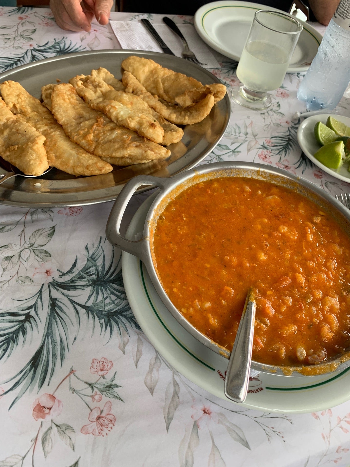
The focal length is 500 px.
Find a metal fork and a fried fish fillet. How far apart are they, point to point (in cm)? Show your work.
Metal fork: pixel (186, 45), depth ~ 91.1 cm
Fried fish fillet: pixel (100, 130), depth ~ 67.9 cm
Offset in the image plane ~ 23.7 cm
Depth offset = 91.1 - 67.9 = 23.2 cm
Total distance = sqrt(offset in the image plane**2 + depth offset**2) = sqrt(23.7**2 + 23.2**2) = 33.2 cm
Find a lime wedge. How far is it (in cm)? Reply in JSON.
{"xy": [331, 154], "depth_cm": 73.0}
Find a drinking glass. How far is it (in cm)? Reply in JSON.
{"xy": [265, 57], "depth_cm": 78.8}
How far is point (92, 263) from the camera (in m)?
0.600
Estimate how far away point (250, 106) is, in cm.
84.2
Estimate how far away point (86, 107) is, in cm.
72.5
